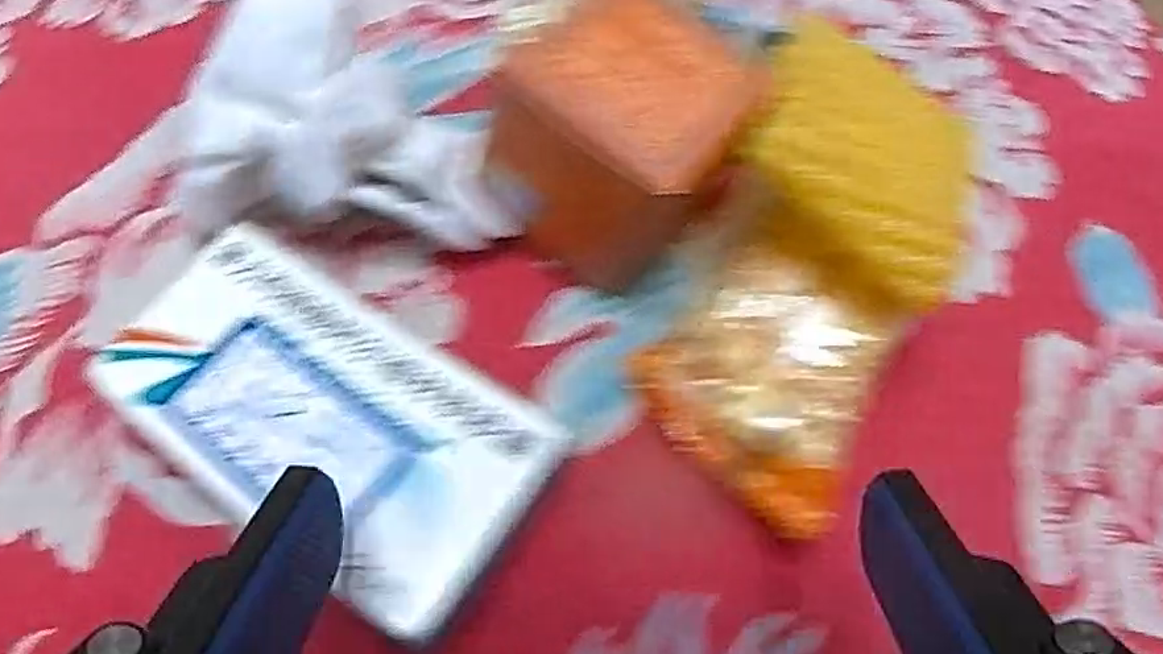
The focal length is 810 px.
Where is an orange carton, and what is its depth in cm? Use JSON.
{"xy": [626, 131], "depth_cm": 15.6}
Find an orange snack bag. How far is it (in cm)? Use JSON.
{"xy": [772, 375], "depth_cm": 16.1}
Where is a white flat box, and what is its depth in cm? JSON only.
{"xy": [323, 401], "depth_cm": 14.4}
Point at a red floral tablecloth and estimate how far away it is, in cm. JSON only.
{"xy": [1121, 447], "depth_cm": 17.8}
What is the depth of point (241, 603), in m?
0.079
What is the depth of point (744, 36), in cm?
22.7
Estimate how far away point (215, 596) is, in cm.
7.9
